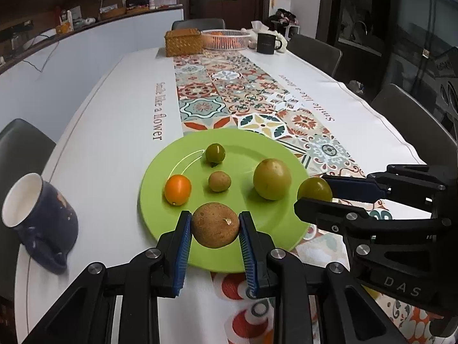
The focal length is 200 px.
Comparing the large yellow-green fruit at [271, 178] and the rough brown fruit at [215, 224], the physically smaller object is the rough brown fruit.
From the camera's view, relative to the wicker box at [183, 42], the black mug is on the right.
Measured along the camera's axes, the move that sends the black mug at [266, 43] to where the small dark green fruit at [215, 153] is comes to 229 millimeters to the left, 532 millimeters down and 464 millimeters back.
